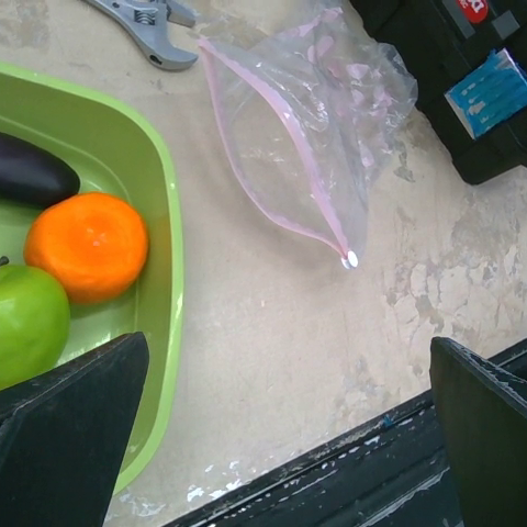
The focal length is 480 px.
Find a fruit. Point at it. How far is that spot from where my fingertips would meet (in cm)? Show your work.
Where the fingertips would meet: pixel (286, 344), depth ≈ 14.8 cm
Fruit: pixel (89, 236), depth ≈ 32.4 cm
Forward = object depth − fingertip depth = 32.4 − 14.8 = 17.6 cm
Right of the fingertips ≈ -14.4 cm
Down from the fingertips ≈ -4.5 cm
Straight-line distance = √(forward² + right² + down²) = √(17.6² + (-14.4)² + (-4.5)²) = 23.2 cm
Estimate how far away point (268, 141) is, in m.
0.497
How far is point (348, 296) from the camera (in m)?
0.492
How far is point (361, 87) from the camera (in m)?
0.552
